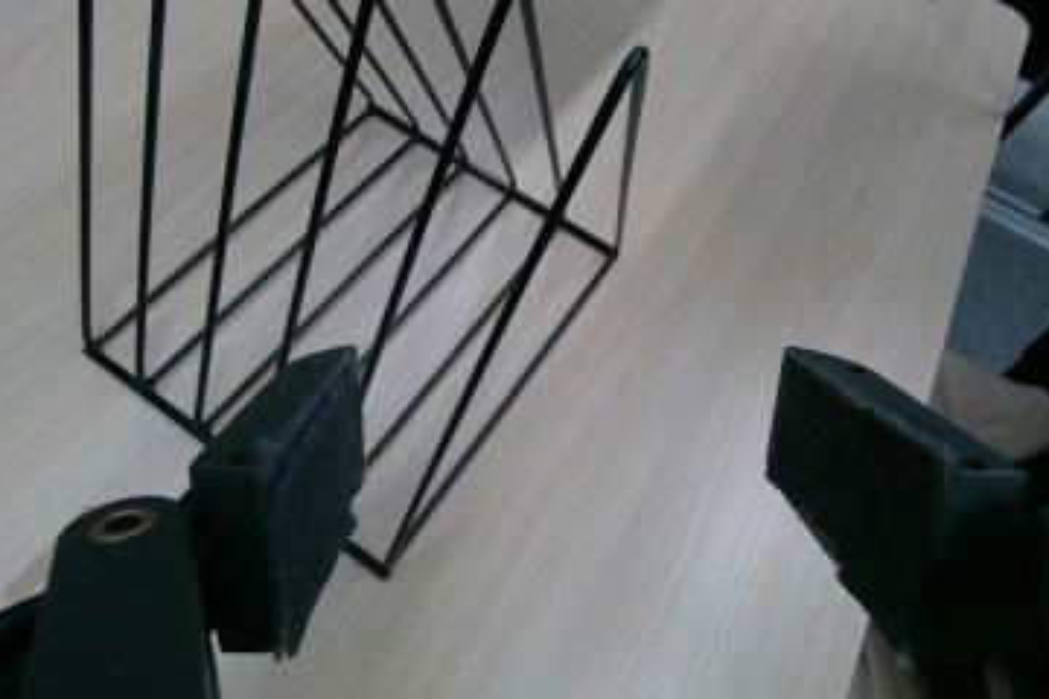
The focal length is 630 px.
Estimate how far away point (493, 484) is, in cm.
26.7
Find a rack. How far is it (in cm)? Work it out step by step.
Pixel: (179, 377)
Endpoints: (83, 288), (595, 288)
Size in the image = 595 - 83 = 512 px
Real size ≈ 23.8 cm
Distance from the camera = focal length * real size / size in the image = 630 * 23.8 / 512 = 29.3 cm
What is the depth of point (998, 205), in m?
1.318
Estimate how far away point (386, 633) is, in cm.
23.6
